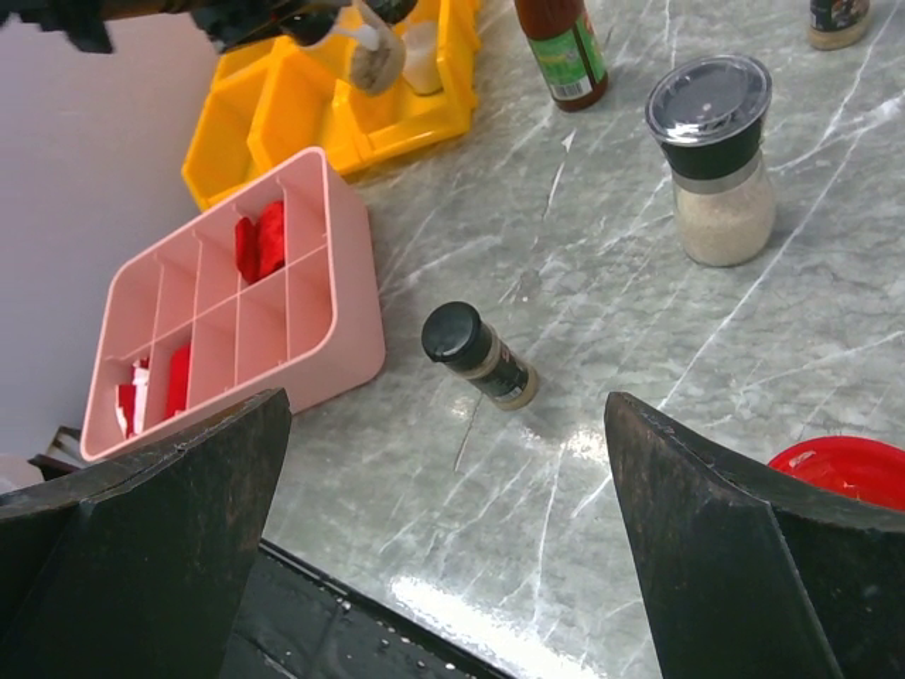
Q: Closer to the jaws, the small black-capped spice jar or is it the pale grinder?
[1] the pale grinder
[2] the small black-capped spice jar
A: 2
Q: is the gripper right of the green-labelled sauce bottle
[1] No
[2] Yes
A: 1
